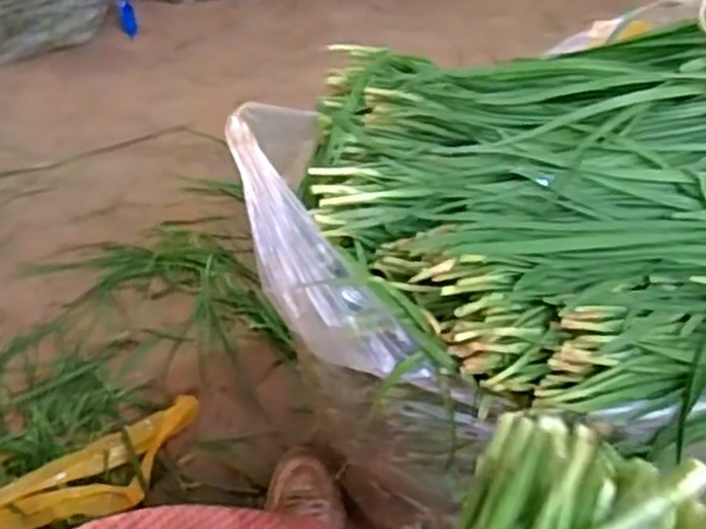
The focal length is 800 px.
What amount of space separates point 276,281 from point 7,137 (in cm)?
109.8

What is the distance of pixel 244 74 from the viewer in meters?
1.467

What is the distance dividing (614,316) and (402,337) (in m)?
0.145

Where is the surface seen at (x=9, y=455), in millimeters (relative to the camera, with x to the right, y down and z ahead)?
(-427, 236, 944)

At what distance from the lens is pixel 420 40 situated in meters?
1.635

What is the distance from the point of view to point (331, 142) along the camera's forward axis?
63.8 centimetres

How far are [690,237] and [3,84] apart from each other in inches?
56.59

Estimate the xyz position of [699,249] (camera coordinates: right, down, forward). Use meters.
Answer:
(0.241, -0.011, 0.596)

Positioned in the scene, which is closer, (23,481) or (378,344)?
(378,344)

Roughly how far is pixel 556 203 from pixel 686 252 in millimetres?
94

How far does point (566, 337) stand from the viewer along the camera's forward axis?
0.560 m

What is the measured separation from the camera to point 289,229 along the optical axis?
1.790 ft

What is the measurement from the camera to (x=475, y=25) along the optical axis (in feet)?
5.532

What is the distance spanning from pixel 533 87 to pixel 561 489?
46.5 centimetres

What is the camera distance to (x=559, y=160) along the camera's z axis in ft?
2.019

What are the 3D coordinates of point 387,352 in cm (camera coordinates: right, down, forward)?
(2.1, 6.0, 54.7)

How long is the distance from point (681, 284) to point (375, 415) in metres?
0.240

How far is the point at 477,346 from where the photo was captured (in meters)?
0.540

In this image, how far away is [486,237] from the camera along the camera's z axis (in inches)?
21.99
